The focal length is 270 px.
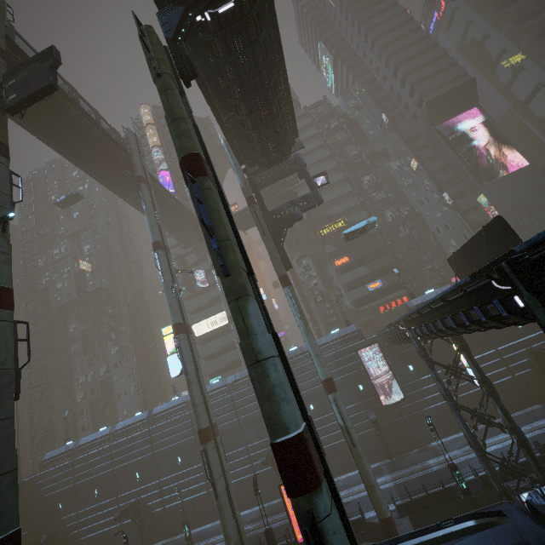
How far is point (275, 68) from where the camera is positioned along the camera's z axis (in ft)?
58.5

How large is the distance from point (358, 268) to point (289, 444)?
4130cm

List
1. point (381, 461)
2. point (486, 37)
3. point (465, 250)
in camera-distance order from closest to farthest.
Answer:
point (465, 250), point (381, 461), point (486, 37)

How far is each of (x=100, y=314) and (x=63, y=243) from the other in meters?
19.0

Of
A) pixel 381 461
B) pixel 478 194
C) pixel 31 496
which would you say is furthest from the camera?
pixel 478 194

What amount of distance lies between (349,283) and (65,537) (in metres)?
50.8

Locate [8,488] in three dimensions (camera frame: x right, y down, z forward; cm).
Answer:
(-897, 732, 924)

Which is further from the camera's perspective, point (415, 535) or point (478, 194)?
point (478, 194)

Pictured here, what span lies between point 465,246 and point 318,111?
5291 centimetres

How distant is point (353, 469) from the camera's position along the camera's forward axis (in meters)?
29.4

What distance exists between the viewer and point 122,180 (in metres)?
35.6

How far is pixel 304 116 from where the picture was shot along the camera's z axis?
56.6m

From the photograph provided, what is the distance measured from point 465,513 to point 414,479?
6619 millimetres

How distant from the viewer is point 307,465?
5996 millimetres

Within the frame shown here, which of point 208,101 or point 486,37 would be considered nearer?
point 208,101

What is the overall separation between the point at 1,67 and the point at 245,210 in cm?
3268

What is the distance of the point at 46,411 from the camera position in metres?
52.4

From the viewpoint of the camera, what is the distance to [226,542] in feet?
62.9

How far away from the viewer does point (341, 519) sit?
6.33 meters

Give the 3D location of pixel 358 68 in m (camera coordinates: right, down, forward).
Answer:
(19.50, -46.47, 62.09)

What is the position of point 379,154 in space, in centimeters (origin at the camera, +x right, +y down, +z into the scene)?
(2133, -2353, 5438)

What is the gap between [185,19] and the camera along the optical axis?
12.8m

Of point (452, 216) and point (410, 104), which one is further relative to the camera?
point (410, 104)
